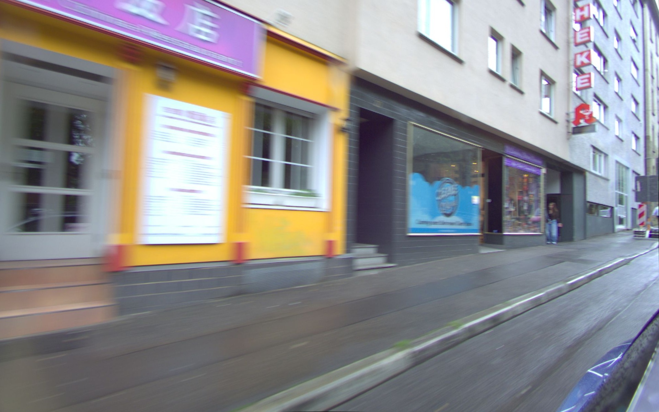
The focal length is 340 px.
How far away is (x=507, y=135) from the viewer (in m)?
9.50

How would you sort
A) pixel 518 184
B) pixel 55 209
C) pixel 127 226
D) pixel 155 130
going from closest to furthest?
1. pixel 127 226
2. pixel 155 130
3. pixel 55 209
4. pixel 518 184

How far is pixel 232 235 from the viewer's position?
4.69m

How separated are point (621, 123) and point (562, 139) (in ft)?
45.7

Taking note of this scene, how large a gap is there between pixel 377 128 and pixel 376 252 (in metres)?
2.59

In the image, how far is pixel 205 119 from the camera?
4433 mm

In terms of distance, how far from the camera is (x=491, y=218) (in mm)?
10676

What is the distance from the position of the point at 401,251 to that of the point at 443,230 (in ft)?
5.35

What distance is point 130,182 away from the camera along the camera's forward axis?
12.6 feet

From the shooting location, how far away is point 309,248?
5497 millimetres

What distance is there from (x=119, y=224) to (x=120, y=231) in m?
0.07

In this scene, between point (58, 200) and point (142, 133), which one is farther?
point (58, 200)

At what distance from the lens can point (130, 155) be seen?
12.7ft

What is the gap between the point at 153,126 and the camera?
4066 mm

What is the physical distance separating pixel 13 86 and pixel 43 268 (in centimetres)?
220

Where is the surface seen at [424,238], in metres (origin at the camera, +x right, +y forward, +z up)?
(2.18, 7.47, -0.78)

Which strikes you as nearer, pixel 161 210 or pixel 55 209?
pixel 161 210

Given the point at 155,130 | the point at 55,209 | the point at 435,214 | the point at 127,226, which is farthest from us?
the point at 435,214

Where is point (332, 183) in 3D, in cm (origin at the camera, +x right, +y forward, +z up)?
(12, 576, 31)

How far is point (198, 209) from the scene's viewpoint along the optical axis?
4341 mm

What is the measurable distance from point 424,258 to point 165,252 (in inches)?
212

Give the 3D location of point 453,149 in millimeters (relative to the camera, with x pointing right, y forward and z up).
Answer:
(3711, 9861, 1466)
